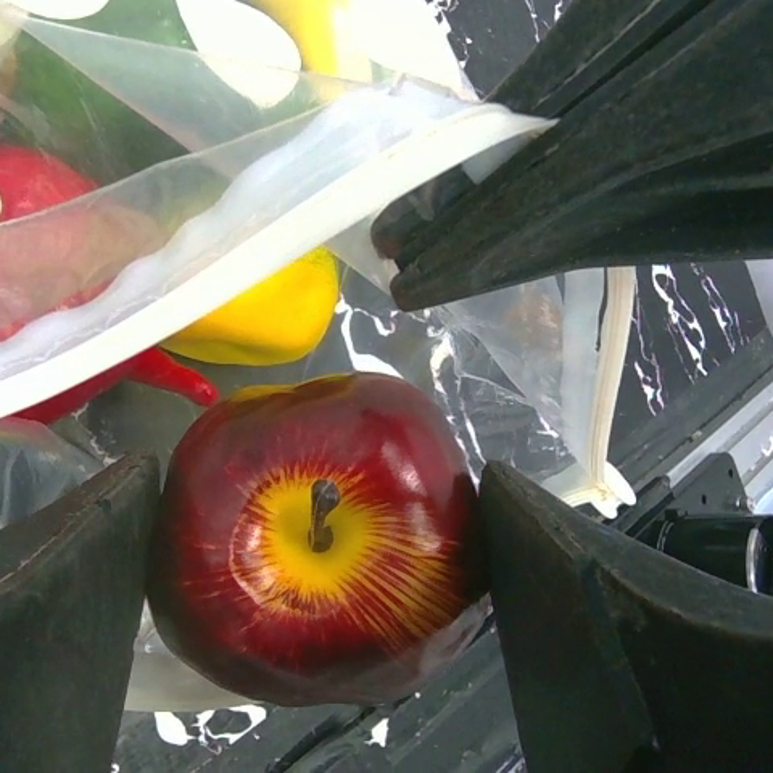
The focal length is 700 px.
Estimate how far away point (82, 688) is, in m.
0.10
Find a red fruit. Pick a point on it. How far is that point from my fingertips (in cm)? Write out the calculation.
Where the fingertips would meet: pixel (317, 476), depth ~ 14.9 cm
Red fruit: pixel (319, 580), depth ~ 12.3 cm
Ahead = object depth - fingertip depth = 12.3 - 14.9 = -2.6 cm
Right of the fingertips ~ 0.1 cm
Down from the fingertips ~ 1.5 cm
Distance = sqrt(ahead**2 + right**2 + down**2) = sqrt((-2.6)**2 + 0.1**2 + 1.5**2) = 3.0 cm
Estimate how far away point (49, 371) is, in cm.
8.0
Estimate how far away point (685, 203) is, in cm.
9.8
